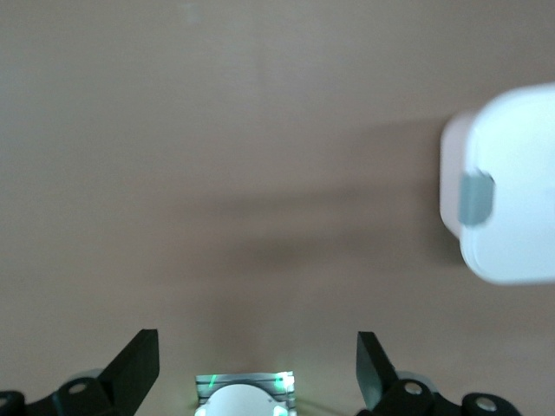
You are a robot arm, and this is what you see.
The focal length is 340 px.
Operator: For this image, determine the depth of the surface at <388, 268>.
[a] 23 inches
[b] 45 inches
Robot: a
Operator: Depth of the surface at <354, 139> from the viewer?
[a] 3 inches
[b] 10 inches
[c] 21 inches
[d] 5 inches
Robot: c
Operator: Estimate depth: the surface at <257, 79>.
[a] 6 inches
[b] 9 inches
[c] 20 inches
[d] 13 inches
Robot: c
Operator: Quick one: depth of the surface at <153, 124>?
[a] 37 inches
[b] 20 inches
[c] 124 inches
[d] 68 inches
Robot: b
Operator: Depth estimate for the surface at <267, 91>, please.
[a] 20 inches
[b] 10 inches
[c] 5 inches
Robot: a
